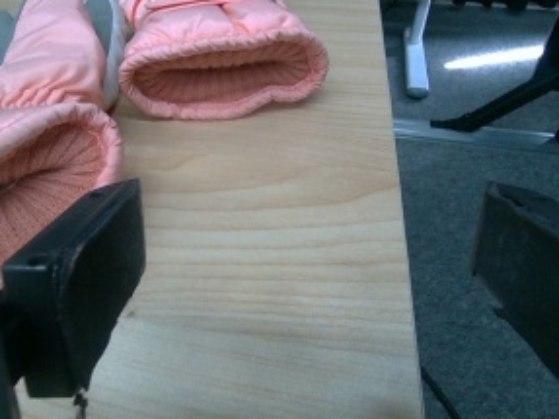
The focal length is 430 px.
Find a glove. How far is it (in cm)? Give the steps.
Position in the image: (224, 55)
Endpoints: (124, 60), (292, 15)
Size in the image = sqrt((292 - 124)^2 + (60 - 15)^2) = 174 px
True size: about 8.1 cm
Depth = focal length * true size / size in the image = 430 * 8.1 / 174 = 20.0 cm
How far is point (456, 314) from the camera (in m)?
0.80
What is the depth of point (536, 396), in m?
0.70
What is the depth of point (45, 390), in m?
0.07
